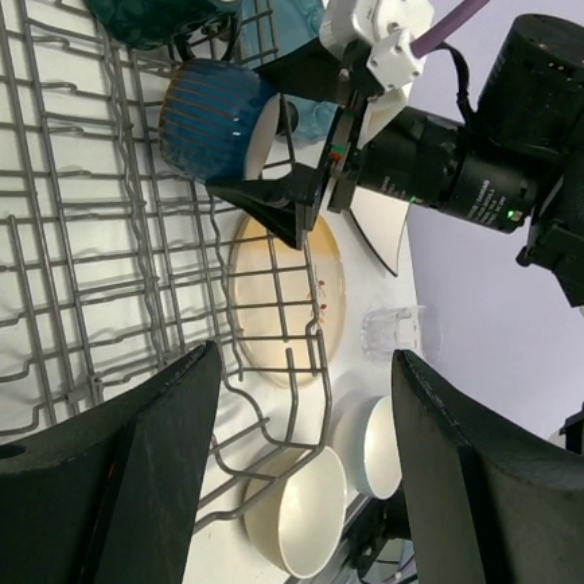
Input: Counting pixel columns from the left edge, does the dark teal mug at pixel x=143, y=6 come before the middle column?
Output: yes
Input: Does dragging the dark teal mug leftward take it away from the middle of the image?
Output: yes
